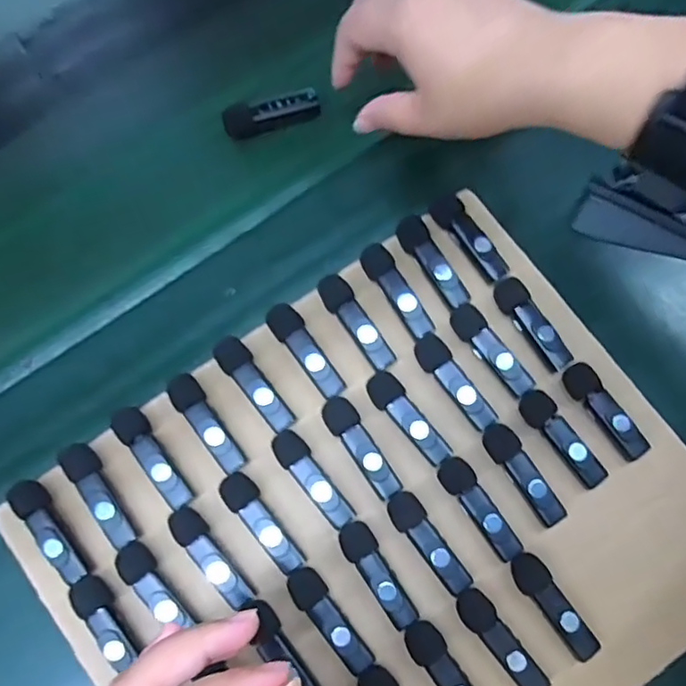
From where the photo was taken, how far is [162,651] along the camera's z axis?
19.8cm

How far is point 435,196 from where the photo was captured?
0.37 metres

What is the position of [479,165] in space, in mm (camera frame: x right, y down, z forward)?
(88, -111, 378)

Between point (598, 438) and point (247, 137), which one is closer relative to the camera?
point (598, 438)

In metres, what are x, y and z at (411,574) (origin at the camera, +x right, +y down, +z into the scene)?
(0.040, 0.134, 0.317)

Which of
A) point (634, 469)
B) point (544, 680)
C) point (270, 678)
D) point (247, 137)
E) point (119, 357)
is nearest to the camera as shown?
point (270, 678)

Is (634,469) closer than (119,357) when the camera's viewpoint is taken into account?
Yes

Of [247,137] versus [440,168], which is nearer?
[440,168]

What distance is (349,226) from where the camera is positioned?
383 mm

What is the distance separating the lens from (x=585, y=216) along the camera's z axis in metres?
0.30

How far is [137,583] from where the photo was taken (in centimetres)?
31.1

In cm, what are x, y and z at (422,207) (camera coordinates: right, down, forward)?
(5.2, -8.4, 37.5)

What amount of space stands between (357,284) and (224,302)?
8.6 centimetres

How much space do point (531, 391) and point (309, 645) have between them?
0.19 meters

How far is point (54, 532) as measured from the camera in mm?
323

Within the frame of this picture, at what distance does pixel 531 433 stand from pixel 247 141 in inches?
10.78

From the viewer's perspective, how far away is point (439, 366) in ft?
1.12

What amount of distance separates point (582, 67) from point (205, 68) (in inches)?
13.86

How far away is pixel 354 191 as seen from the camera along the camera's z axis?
0.39 metres

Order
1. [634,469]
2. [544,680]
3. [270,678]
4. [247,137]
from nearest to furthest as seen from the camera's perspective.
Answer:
[270,678] < [544,680] < [634,469] < [247,137]

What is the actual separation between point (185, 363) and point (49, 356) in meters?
0.09

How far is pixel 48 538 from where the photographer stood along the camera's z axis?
1.053 feet

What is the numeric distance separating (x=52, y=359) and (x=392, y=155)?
0.25 m
